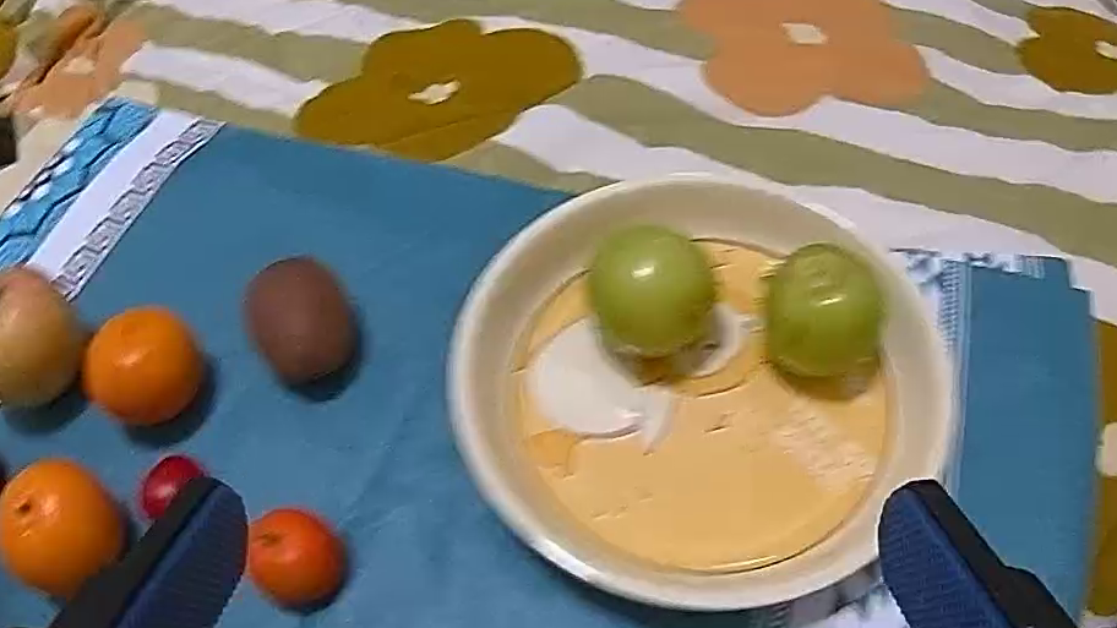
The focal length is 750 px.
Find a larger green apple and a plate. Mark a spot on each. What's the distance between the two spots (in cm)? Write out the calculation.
Larger green apple: pixel (824, 298), depth ≈ 28.1 cm
Plate: pixel (526, 276), depth ≈ 33.0 cm
Offset in the image plane ≈ 11.8 cm
Depth offset = 33.0 - 28.1 = 4.9 cm
Total distance = √(offset in the image plane² + depth offset²) = √(11.8² + 4.9²) = 12.8 cm
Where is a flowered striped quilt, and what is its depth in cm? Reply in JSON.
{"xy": [545, 11], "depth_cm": 83.0}
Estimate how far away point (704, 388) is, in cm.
31.1
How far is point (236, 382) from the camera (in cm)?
33.4
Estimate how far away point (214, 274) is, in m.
0.38
